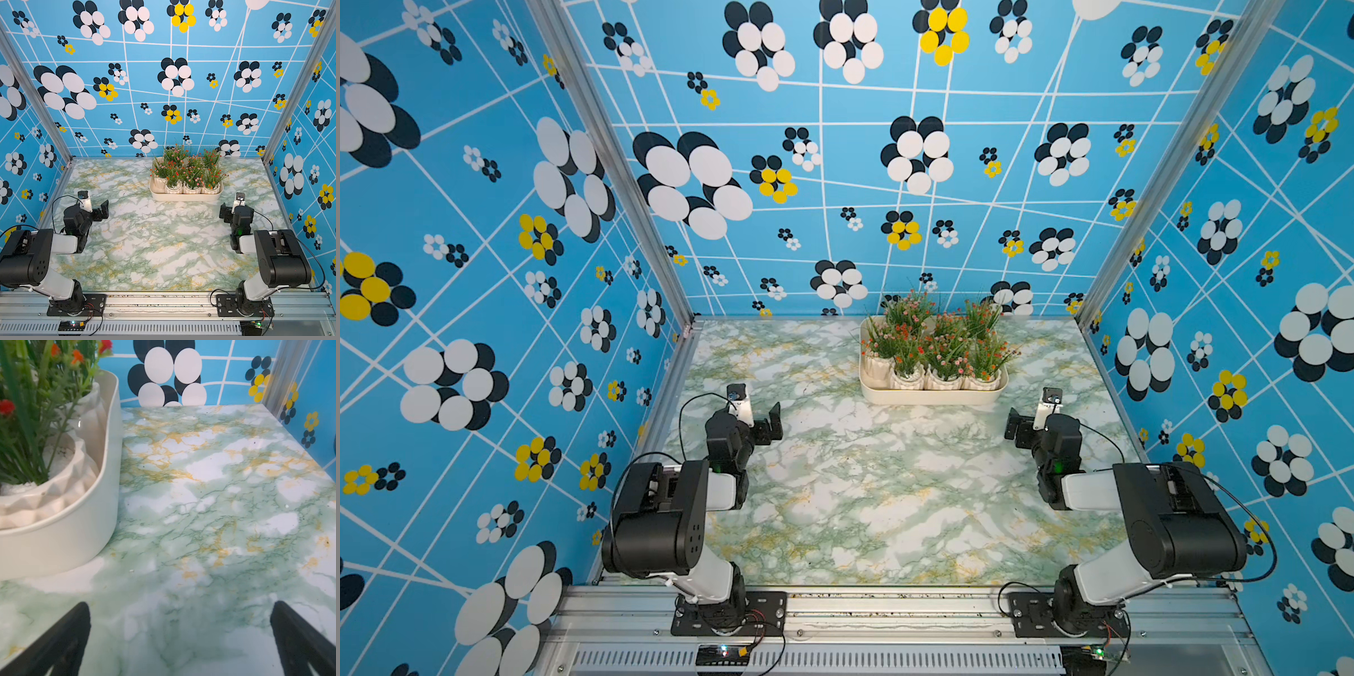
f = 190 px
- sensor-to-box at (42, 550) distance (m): 0.126
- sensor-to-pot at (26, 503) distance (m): 0.113
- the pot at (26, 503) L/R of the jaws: left
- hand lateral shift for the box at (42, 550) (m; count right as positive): -0.089
